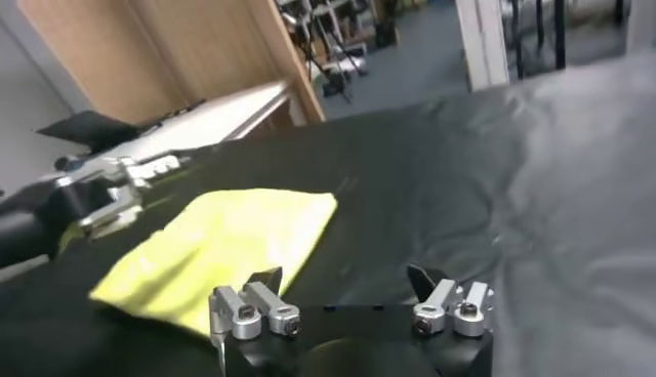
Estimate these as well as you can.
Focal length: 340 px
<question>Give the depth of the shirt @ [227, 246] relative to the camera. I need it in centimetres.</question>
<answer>Approx. 38.7 centimetres</answer>
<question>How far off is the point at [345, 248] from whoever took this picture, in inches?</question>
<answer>Approx. 14.0 inches</answer>
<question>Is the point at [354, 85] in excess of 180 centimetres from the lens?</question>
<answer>Yes</answer>
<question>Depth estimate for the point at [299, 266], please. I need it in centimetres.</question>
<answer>Approx. 35.2 centimetres</answer>
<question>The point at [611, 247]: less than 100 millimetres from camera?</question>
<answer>No</answer>
